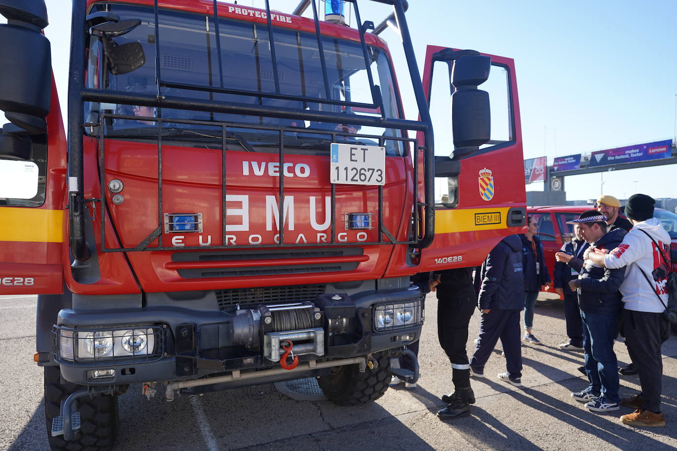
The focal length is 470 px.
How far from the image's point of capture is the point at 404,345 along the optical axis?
3172 millimetres

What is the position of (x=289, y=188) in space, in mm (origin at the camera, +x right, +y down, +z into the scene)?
(-286, -219, 2793)

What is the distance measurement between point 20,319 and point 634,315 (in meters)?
8.14

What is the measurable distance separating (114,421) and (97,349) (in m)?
1.00

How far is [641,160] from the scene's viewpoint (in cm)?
3262

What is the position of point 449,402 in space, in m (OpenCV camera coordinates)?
(0.93, 1.49, 3.96)

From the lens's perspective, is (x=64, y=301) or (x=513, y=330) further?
(x=513, y=330)

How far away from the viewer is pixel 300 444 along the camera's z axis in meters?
3.28

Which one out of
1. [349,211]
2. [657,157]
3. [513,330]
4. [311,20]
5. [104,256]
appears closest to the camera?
[104,256]

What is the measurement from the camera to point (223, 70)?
126 inches

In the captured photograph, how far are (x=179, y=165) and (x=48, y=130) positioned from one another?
2.46 feet

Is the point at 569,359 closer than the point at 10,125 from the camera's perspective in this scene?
No

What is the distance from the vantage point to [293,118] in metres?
2.78

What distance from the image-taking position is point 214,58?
3225mm

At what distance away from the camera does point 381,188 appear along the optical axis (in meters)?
3.00

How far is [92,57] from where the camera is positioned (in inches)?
111

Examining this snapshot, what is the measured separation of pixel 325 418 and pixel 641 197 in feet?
10.4

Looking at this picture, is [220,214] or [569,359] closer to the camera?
[220,214]

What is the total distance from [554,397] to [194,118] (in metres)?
3.80

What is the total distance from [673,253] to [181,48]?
6658mm

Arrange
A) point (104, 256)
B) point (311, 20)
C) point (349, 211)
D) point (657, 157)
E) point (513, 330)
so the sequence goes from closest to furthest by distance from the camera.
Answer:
point (104, 256) → point (349, 211) → point (311, 20) → point (513, 330) → point (657, 157)

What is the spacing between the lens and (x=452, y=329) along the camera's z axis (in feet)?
12.6

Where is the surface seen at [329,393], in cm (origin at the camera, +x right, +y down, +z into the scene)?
(-8, 145, 408)
